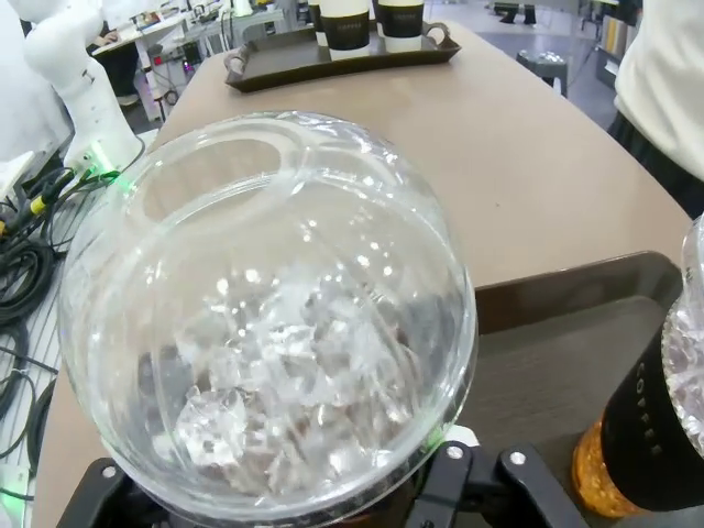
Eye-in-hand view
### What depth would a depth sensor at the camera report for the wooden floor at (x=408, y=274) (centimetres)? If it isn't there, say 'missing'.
missing

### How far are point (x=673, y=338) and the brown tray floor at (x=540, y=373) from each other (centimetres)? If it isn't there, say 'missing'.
12.7

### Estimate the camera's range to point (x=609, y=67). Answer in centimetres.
241.9

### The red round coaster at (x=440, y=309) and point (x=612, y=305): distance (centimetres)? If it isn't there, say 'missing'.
missing

